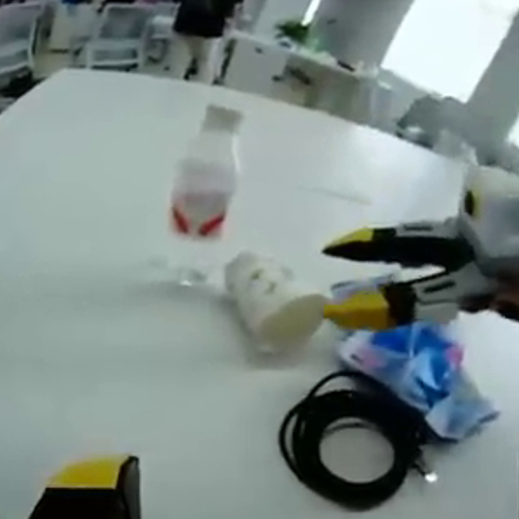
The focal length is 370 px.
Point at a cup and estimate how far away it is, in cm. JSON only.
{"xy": [276, 302], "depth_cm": 29.5}
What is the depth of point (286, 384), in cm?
31.3
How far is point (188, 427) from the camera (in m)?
0.249
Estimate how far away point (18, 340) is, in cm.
22.8
